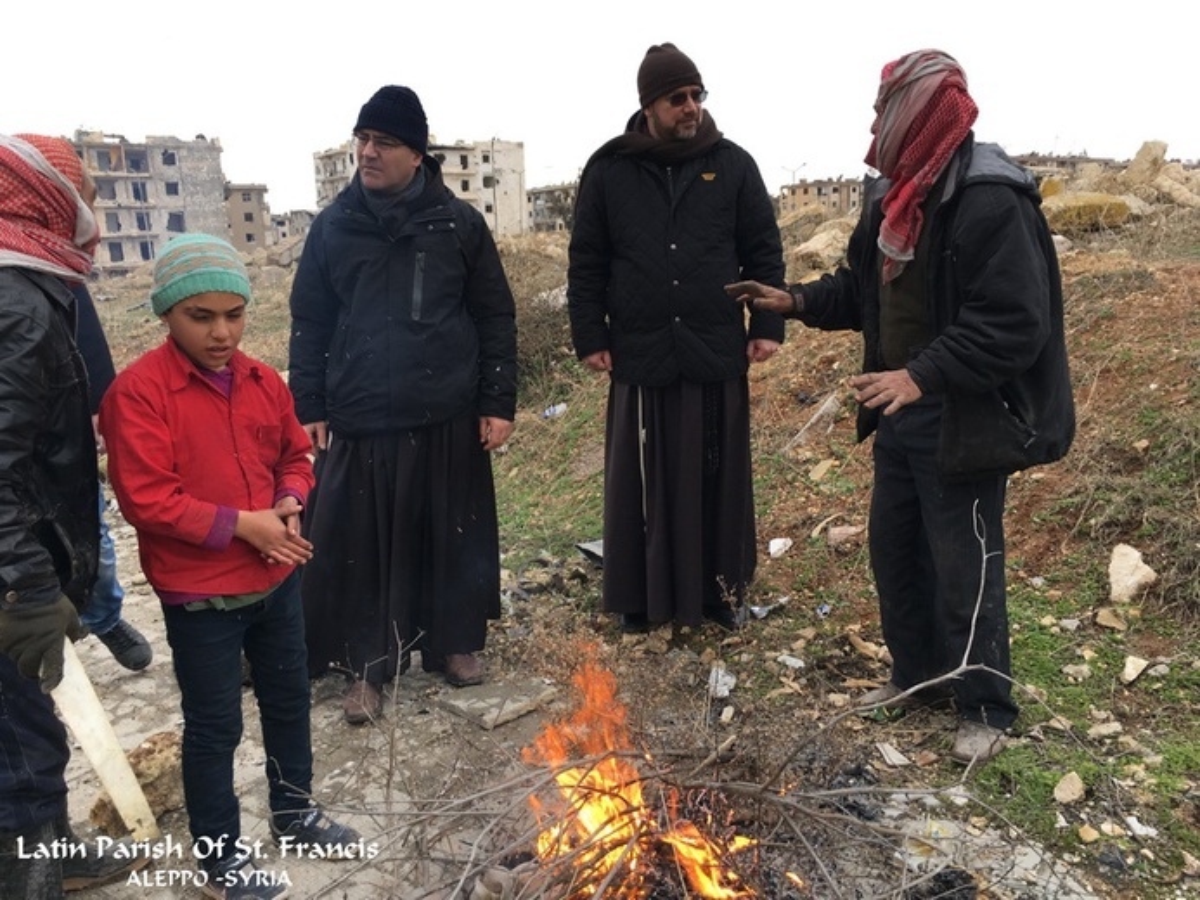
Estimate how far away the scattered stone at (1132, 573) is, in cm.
380.5
